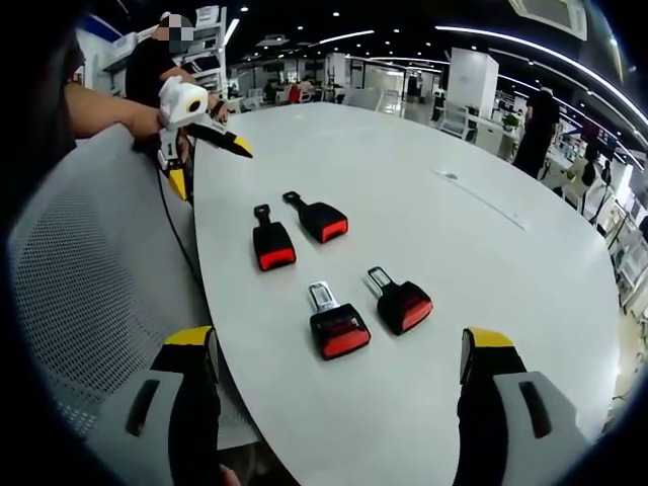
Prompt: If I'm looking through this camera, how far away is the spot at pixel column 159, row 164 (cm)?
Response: Looks like 23.6 cm.

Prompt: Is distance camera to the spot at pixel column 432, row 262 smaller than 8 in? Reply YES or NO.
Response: NO.

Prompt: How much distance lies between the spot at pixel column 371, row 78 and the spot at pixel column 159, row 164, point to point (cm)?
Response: I get 556.5 cm.

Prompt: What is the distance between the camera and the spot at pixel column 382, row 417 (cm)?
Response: 14.3 cm from the camera.

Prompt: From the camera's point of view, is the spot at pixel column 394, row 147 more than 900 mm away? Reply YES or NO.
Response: NO.

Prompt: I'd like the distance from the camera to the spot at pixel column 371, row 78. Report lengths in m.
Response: 4.035 m from the camera.

